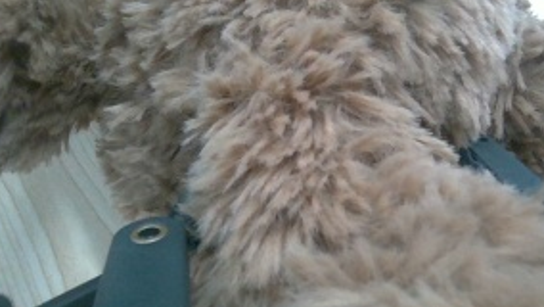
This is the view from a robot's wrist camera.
I'd like the distance from the camera to the thick furry limb located at (313,194).
a) 1.8 cm
b) 3.7 cm
c) 7.4 cm
d) 0.9 cm
c)
Find the distance between the spot at pixel (410,93) and the camera.
a) 18.1 cm
b) 8.2 cm
b)
From the camera's point of view, is the spot at pixel (389,192) or the spot at pixel (156,60) farther away?
a) the spot at pixel (156,60)
b) the spot at pixel (389,192)
a)
how far is the thick furry limb located at (313,194) from the spot at pixel (309,158) in real life
0.7 cm
What's the depth to the spot at pixel (221,242)?
a) 35.2 cm
b) 16.4 cm
c) 7.7 cm
c)
Using depth, how far is the spot at pixel (410,93) from the spot at pixel (221,242)?
a) 4.7 cm
b) 2.7 cm
a)
